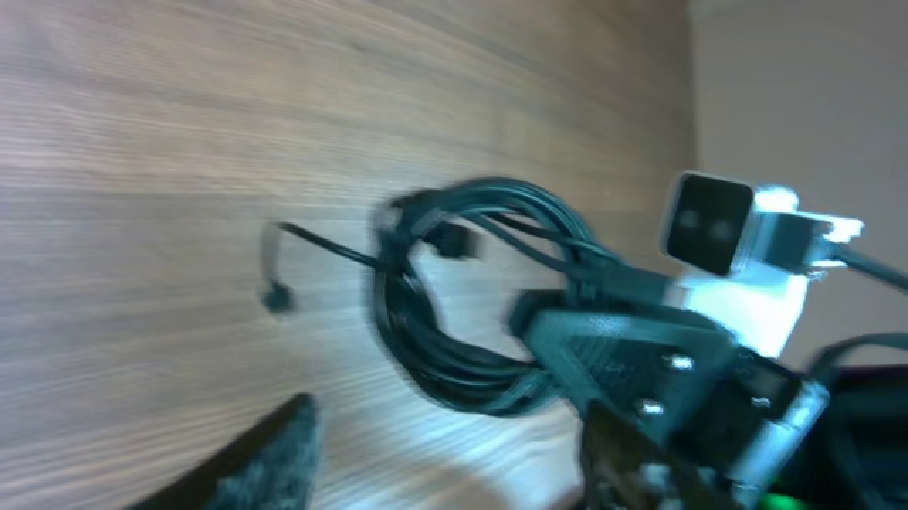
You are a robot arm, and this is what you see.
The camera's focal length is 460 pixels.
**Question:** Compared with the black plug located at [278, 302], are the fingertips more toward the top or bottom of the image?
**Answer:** The fingertips are closer to the bottom edge than the black plug located at [278, 302].

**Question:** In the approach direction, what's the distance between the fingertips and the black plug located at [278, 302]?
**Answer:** Estimated 0.182 m.

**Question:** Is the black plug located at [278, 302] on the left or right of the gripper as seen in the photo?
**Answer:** Left, judging by the image.

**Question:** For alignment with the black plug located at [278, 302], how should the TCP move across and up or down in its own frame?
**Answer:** It's 0.113 m to the left and 0.085 m down in the gripper's frame.

